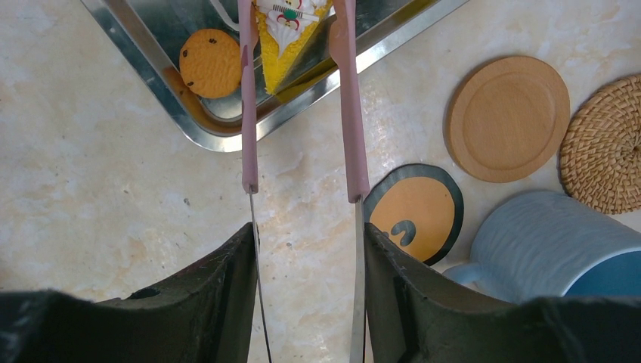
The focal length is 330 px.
From the tips of the fingers, how far forward along the approach axis is the metal tray @ (219,140)?

~3 inches

What distance along the pointing axis separates the jaws from the wicker coaster @ (608,144)?

~4 inches

I want to know how far the yellow cake slice @ (291,34) is from the camera.

~7 inches

Distance between end-effector fingertips and the black-rimmed orange coaster @ (414,212)?

~5 inches

What's the sideways correction so the jaws line up with the blue mug @ (544,243)?

Right 6 inches

How distant is the wooden coaster @ (507,117) from the gripper fingertips?

~7 inches

What's the approach distance from the fingertips to the orange cookie @ (210,63)?

~5 inches

